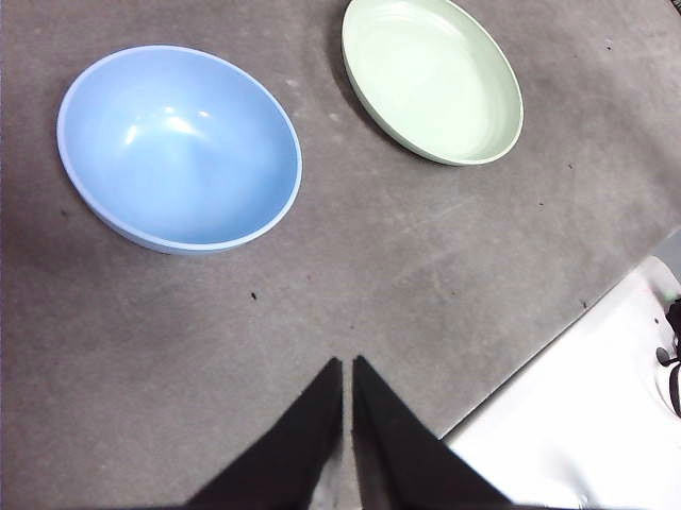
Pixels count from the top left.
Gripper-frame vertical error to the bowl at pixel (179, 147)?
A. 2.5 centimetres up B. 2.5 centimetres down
A

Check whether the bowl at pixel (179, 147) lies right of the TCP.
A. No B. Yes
A

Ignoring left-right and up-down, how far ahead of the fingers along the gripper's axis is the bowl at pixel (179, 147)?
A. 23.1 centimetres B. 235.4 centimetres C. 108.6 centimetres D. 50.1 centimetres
A

